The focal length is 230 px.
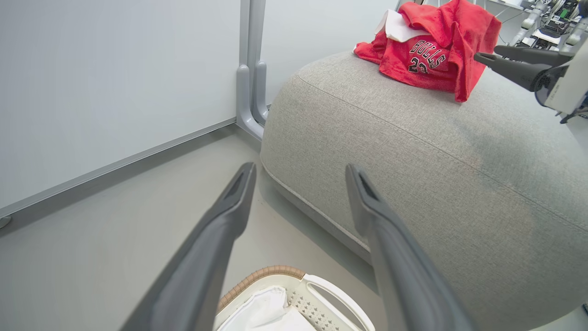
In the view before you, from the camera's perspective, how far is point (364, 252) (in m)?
0.418

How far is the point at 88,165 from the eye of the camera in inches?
18.05

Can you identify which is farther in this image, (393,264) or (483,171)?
(483,171)

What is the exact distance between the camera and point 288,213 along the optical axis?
57.7 cm

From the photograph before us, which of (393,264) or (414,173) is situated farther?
(414,173)

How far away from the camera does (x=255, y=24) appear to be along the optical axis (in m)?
0.571

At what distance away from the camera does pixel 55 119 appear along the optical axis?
0.372 metres

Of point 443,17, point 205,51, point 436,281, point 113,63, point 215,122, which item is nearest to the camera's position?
point 436,281

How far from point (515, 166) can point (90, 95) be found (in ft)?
2.259

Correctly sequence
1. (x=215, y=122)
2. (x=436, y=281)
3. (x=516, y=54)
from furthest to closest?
(x=215, y=122) → (x=516, y=54) → (x=436, y=281)

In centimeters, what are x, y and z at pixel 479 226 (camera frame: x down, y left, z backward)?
(6.7, -23.9, -27.7)

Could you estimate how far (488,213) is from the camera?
271 mm

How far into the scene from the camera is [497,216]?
267mm

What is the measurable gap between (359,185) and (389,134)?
0.840 ft

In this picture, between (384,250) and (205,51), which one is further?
(205,51)

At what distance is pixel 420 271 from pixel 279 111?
38.9cm

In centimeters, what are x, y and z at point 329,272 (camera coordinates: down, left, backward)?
(21.5, -7.6, -48.5)

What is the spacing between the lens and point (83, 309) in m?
0.348

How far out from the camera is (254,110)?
0.730m

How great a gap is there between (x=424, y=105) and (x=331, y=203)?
0.717 feet

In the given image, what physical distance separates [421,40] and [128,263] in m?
0.656

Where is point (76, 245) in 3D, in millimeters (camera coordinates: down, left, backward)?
(141, 433, -416)

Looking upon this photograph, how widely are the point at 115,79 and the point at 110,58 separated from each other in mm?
40
